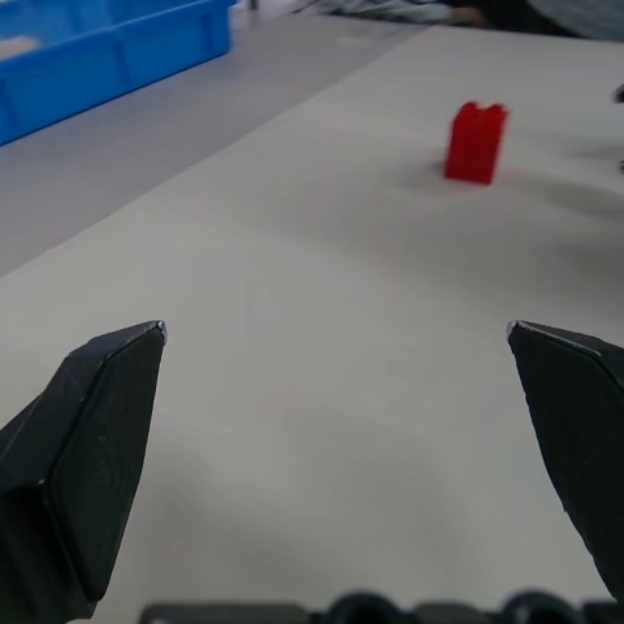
Can I get the width of the red cube at [473, 141]?
A: 8 mm B: 16 mm C: 31 mm D: 4 mm
C: 31 mm
What would a ruler say the red cube at [473, 141] is, lengthwise?
A: 47 mm B: 228 mm C: 80 mm D: 135 mm
A: 47 mm
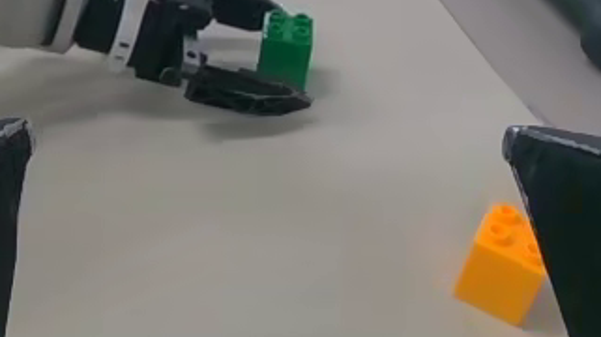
Can I get the width of the green cube at [283, 45]?
30 mm
What would a ruler say the green cube at [283, 45] is, lengthwise?
A: 43 mm B: 24 mm C: 13 mm
A: 43 mm
